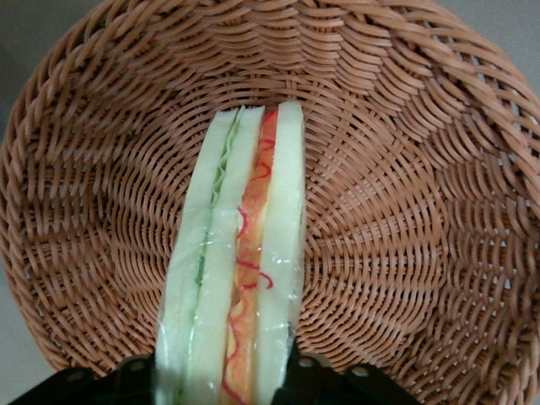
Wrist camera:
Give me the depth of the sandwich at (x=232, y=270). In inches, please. 4.7
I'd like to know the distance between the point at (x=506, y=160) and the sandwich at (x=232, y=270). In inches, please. 4.9
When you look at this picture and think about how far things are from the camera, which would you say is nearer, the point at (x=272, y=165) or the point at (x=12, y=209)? point at (x=272, y=165)
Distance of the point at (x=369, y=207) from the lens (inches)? 7.3
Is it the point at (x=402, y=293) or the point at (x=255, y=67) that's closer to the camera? point at (x=255, y=67)
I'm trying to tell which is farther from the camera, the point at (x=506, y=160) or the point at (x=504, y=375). point at (x=504, y=375)
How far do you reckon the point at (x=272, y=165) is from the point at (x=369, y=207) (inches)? 2.9
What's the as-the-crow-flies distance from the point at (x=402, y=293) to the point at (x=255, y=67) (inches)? 6.1
